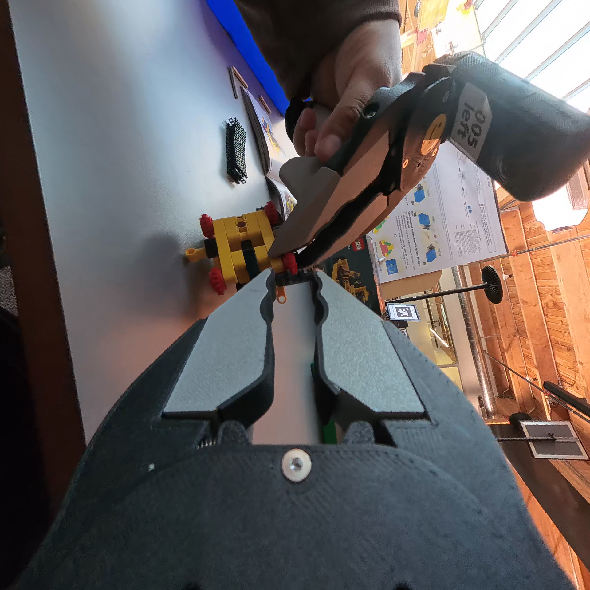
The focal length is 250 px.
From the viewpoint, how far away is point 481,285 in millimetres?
2562

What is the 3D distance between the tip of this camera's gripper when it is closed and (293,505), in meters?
0.12

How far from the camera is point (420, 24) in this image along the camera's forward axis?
464.5cm

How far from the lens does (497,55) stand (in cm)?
421.4

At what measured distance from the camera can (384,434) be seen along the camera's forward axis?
0.200 ft

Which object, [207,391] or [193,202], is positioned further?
[193,202]

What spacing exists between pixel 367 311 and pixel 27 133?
0.543ft

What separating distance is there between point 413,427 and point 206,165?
0.837 feet

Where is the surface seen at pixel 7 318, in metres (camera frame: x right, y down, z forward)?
(-0.129, 0.010, 0.111)

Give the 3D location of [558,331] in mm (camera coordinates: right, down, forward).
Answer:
(4561, 631, 4290)

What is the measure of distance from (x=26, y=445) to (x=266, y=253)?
0.14m

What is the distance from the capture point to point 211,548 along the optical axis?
0.04 meters

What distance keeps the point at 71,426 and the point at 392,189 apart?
0.24 metres

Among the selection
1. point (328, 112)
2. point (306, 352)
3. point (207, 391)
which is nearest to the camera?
point (207, 391)

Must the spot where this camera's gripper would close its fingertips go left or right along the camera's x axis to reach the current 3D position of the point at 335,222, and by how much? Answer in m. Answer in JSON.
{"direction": "right", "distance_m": 0.031}

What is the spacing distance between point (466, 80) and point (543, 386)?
639.8cm

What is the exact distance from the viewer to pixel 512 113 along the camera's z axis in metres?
0.14

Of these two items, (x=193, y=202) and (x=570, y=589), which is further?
(x=193, y=202)

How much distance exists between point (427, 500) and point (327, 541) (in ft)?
0.07

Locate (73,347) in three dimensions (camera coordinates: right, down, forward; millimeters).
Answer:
(-96, 23, 108)

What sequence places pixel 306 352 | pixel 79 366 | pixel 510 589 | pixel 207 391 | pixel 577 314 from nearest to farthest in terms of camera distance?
1. pixel 510 589
2. pixel 207 391
3. pixel 79 366
4. pixel 306 352
5. pixel 577 314

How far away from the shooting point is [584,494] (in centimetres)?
364.0

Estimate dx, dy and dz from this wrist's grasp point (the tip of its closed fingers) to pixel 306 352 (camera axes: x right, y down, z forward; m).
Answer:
(0.018, 0.103, 0.230)

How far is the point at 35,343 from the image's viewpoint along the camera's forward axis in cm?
10.0

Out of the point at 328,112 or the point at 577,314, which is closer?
the point at 328,112

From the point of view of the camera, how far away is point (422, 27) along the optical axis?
4667 millimetres

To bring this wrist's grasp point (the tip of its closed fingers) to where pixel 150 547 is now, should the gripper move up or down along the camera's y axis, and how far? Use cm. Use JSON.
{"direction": "down", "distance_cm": 5.5}
